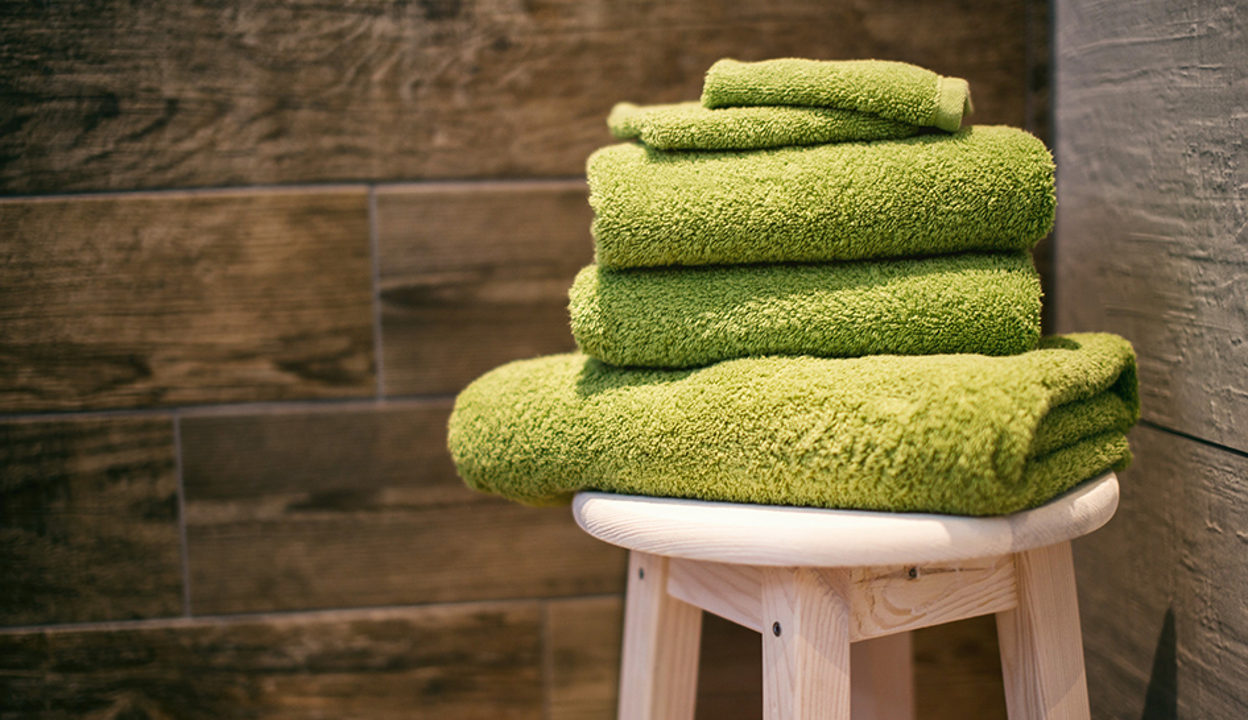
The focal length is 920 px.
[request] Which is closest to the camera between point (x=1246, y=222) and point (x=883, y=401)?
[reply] It's point (x=883, y=401).
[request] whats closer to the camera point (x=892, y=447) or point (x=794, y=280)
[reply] Going with point (x=892, y=447).
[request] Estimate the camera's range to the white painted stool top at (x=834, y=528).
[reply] 50.8cm, roughly.
